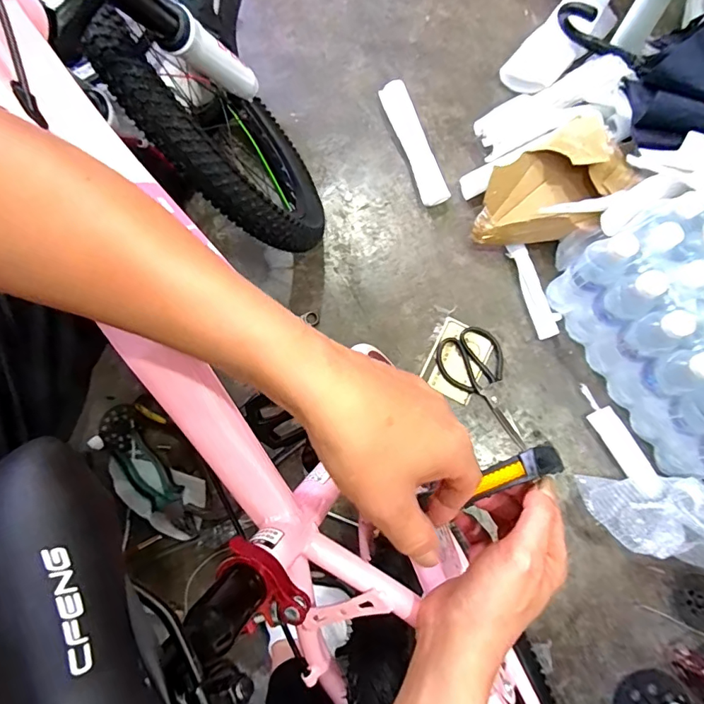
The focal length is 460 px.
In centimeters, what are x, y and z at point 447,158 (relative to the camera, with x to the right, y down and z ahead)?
(18.6, -37.5, 89.3)

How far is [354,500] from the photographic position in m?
0.233

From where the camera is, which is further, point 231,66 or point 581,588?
point 581,588

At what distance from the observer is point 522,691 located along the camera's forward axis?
0.423 m

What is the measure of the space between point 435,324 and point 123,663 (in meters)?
0.703

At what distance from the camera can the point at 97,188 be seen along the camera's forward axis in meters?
0.215

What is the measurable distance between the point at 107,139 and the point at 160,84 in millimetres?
163

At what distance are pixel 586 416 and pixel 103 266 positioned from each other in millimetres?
773

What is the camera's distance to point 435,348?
800mm

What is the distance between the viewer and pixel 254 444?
12.85 inches

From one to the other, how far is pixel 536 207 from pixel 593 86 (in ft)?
0.856

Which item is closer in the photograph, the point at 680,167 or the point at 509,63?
the point at 680,167

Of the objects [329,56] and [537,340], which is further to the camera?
[329,56]

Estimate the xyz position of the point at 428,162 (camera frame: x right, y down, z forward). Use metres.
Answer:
(0.145, -0.359, 0.873)

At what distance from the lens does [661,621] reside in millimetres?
696

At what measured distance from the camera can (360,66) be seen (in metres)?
0.950

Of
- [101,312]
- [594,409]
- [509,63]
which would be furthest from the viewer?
[509,63]

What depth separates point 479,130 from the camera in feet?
2.889

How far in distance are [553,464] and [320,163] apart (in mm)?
737

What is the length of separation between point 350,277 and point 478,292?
232mm

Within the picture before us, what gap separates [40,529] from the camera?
0.173 meters

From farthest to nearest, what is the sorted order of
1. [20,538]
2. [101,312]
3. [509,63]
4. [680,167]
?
[509,63] → [680,167] → [101,312] → [20,538]

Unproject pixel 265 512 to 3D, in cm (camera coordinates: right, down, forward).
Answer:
(-6.0, 11.1, 31.7)
